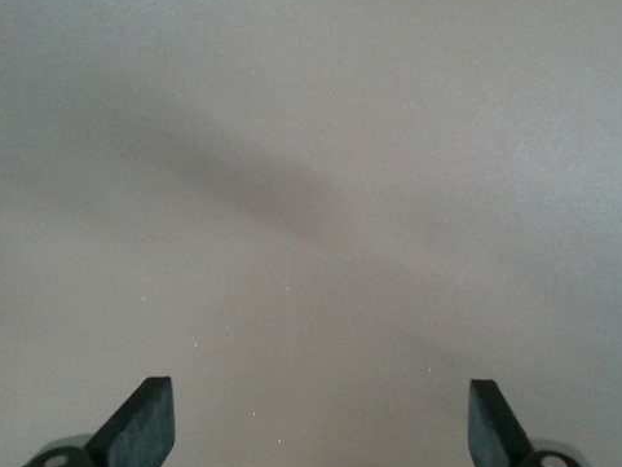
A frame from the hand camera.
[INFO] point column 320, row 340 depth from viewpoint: 12.2in
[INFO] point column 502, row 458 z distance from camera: 4.5in
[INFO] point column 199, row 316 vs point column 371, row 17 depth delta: 2.3in
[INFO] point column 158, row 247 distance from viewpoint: 12.0in
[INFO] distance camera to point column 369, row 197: 11.1in
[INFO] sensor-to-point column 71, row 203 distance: 11.9in
